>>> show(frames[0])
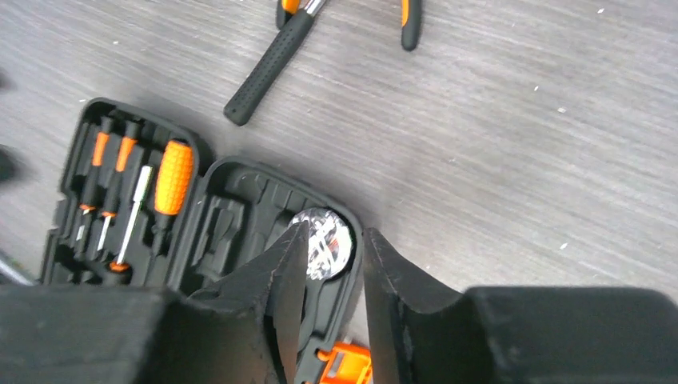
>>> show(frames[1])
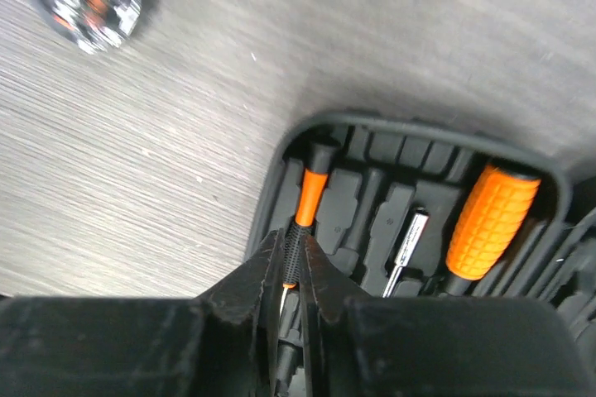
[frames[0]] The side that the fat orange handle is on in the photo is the left.
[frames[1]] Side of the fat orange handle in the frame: right.
